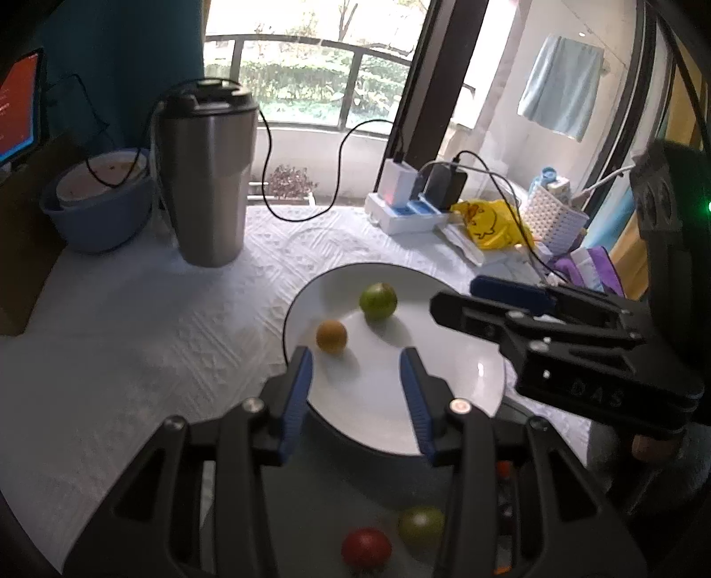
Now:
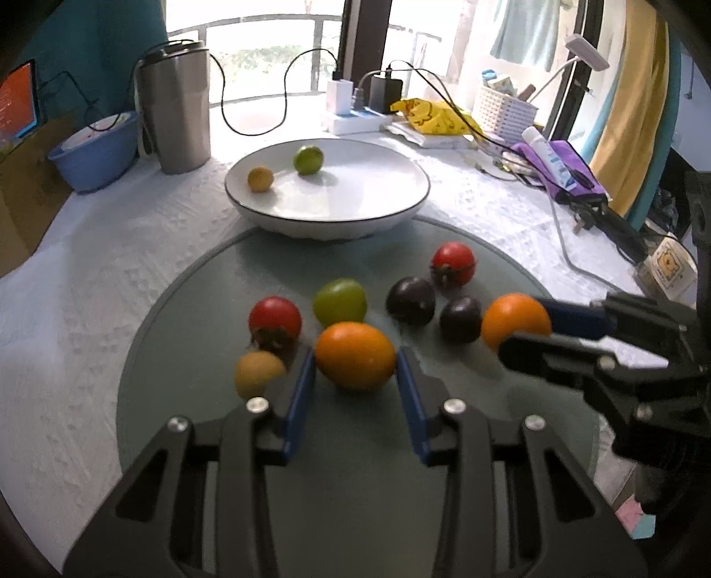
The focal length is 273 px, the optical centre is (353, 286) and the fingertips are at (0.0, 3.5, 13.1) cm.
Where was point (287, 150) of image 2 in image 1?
[352, 279]
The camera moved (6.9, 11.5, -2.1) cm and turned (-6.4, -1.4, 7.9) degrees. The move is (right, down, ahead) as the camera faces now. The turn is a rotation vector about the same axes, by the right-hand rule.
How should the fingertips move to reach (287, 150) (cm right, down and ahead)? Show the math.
Same point in image 1: (352, 279)
Lens distortion: too large to triangulate
Depth by eye ~ 26.4 cm
Right of the camera ~ -7.2 cm
Down from the camera ~ -14.8 cm
From the fingertips = (right, down, depth) - fingertips = (-7.2, -14.8, 26.4) - (0.0, 3.5, 13.1) = (-7.2, -18.3, 13.3) cm
Between the fingers? no
